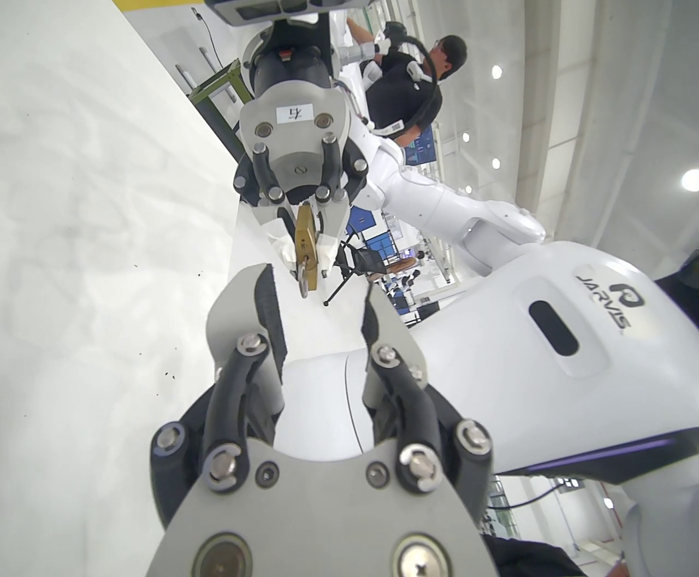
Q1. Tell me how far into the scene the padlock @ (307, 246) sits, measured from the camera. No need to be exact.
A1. approx. 0.15 m

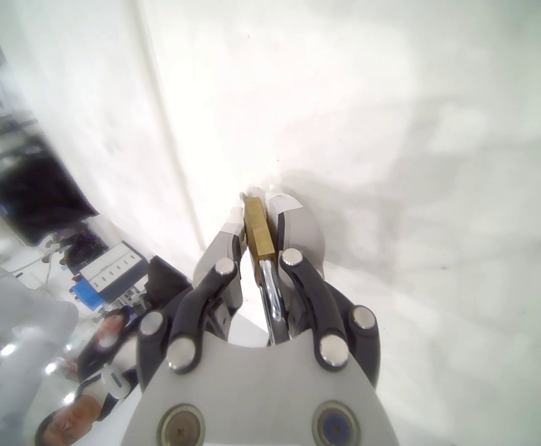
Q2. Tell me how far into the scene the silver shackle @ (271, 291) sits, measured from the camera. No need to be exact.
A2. approx. 0.09 m

